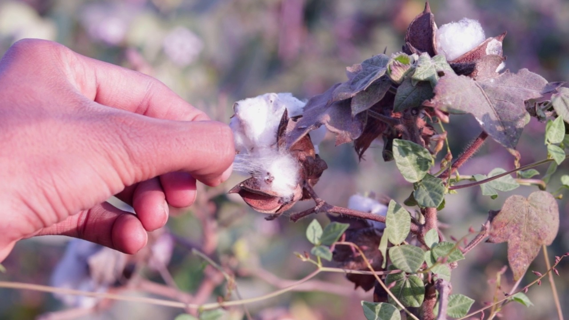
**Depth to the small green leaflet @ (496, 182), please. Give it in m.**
0.383

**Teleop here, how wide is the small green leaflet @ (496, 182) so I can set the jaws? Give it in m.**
0.015

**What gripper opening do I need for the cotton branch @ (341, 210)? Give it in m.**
0.003

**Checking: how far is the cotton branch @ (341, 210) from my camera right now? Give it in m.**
0.369

